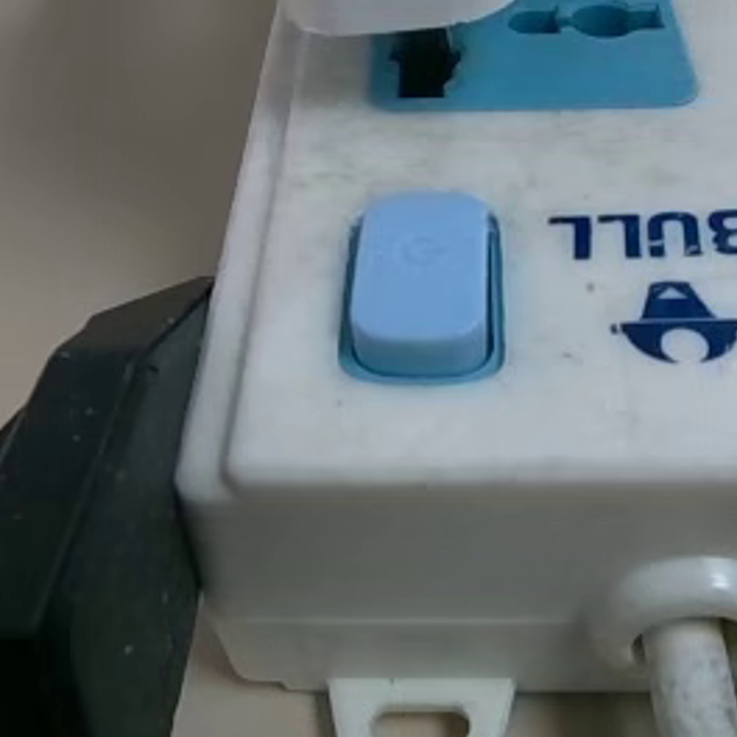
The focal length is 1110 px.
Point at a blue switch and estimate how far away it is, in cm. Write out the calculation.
Position in the image: (422, 322)
Edges: (350, 287), (495, 287)
Apparent size = 495 − 350 = 145 px
Actual size ≈ 1.1 cm
Distance from the camera = focal length × actual size ÷ apparent size = 1110 × 1.1 ÷ 145 = 8.4 cm
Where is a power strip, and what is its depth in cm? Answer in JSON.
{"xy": [690, 434], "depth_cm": 8.0}
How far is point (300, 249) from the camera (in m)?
0.096
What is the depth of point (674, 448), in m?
0.079
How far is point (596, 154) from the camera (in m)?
0.104
